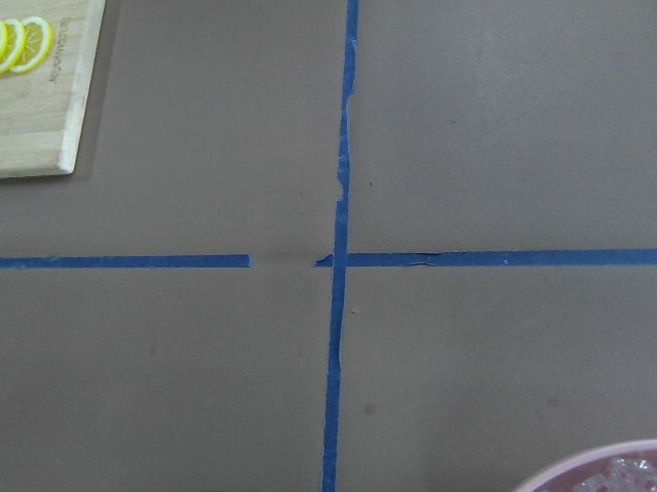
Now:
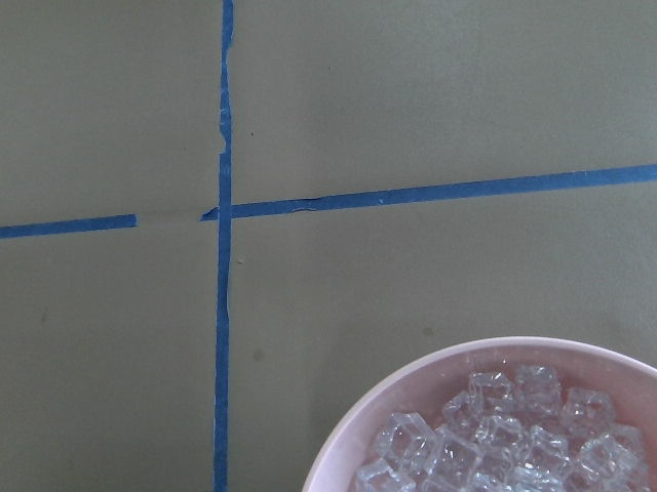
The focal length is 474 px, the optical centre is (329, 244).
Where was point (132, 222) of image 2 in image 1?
[246, 263]
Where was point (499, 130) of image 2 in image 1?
[636, 198]
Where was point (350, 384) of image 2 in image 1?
[467, 449]
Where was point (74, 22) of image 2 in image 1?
[195, 61]
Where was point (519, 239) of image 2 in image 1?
[656, 314]
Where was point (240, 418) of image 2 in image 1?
[349, 472]
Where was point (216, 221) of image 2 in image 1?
[330, 268]
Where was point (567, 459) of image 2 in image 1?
out of view
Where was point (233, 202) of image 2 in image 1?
[348, 250]
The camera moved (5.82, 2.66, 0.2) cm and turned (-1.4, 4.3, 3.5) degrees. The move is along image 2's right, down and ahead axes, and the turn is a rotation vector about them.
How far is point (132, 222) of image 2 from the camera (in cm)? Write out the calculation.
Same point in image 1: (246, 263)
Lens distortion: small
Without the rotation = (246, 263) rotated by (1.4, -4.3, -3.5) degrees = (210, 258)
Parallax in x = 210 - 132 = 78 px
Pixels from centre = 210 - 329 = -119 px
Depth = (focal length * move right - pixels from centre * move ahead) / parallax = (474 * 5.82 - (-119) * 0.2) / 78 = (2758.68 - (-23.8)) / 78 = 2782.48 / 78 = 35.7 cm
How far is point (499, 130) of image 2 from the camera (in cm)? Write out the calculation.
Same point in image 1: (636, 198)
Lens distortion: small
Without the rotation = (636, 198) rotated by (1.4, -4.3, -3.5) degrees = (585, 172)
Parallax in x = 585 - 499 = 86 px
Pixels from centre = 585 - 329 = 256 px
Depth = (focal length * move right - pixels from centre * move ahead) / parallax = (474 * 5.82 - 256 * 0.2) / 86 = (2758.68 - 51.2) / 86 = 2707.48 / 86 = 31.5 cm
